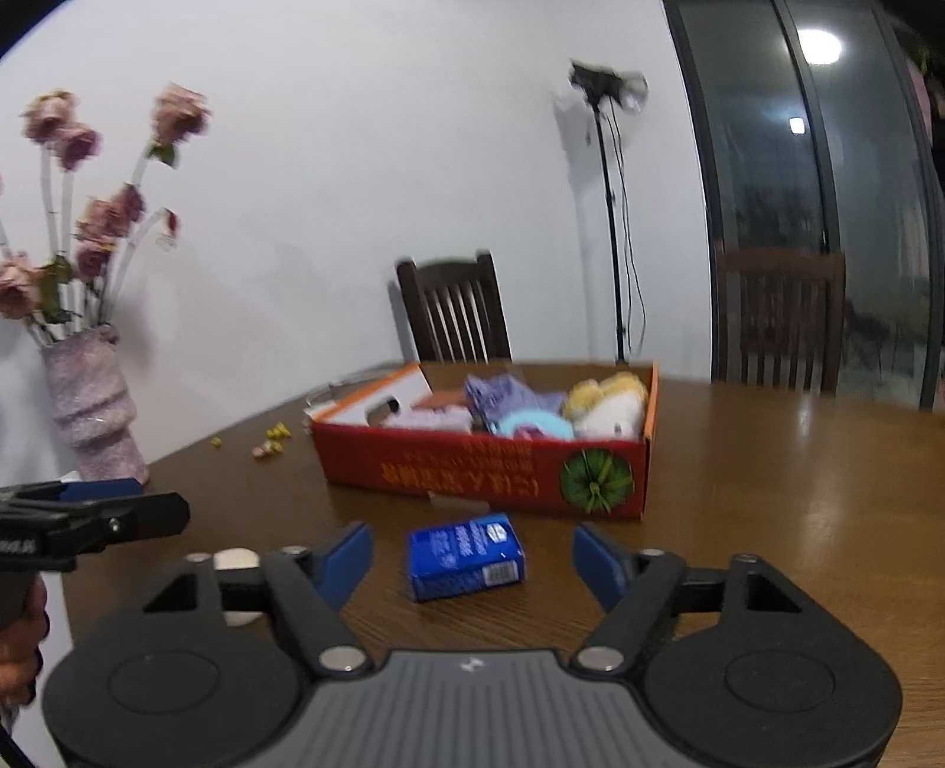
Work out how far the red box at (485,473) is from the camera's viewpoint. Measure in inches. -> 14.0 inches.
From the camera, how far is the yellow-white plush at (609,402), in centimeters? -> 41.2 centimeters.
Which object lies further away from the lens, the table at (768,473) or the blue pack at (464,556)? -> The table.
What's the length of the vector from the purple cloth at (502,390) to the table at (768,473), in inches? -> 12.0 inches.
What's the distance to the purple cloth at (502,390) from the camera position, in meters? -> 0.505 meters.
